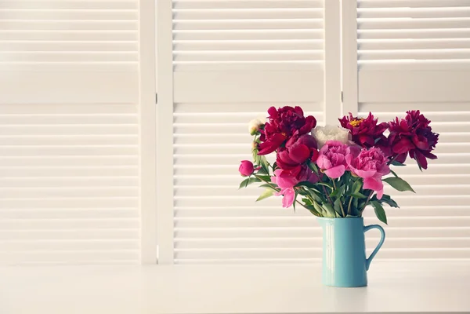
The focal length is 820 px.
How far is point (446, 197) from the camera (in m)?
2.336
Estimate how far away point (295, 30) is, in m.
2.351
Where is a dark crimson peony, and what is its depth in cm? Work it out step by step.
Pixel: (283, 127)
Edges: (258, 147), (311, 115)
Size in the image = √((311 − 258)² + (147 − 115)²) = 62 px
True size ≈ 13.6 cm
Depth = focal length × true size ÷ size in the image = 820 × 13.6 ÷ 62 = 179.9 cm
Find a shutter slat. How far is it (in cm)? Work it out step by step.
Pixel: (247, 14)
Edges: (173, 14), (322, 12)
Size in the image = √((322 − 173)² + (14 − 12)²) = 149 px
True size ≈ 42.7 cm
Depth = focal length × true size ÷ size in the image = 820 × 42.7 ÷ 149 = 235.0 cm
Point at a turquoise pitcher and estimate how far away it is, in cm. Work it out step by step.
Pixel: (346, 251)
Edges: (345, 286), (347, 217)
Size in the image = √((347 − 345)² + (286 − 217)²) = 69 px
True size ≈ 15.8 cm
Depth = focal length × true size ÷ size in the image = 820 × 15.8 ÷ 69 = 187.8 cm
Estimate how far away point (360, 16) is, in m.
2.345
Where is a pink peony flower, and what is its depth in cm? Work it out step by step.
Pixel: (291, 182)
Edges: (274, 194), (309, 169)
Size in the image = √((309 − 274)² + (194 − 169)²) = 43 px
True size ≈ 9.6 cm
Depth = focal length × true size ÷ size in the image = 820 × 9.6 ÷ 43 = 183.1 cm
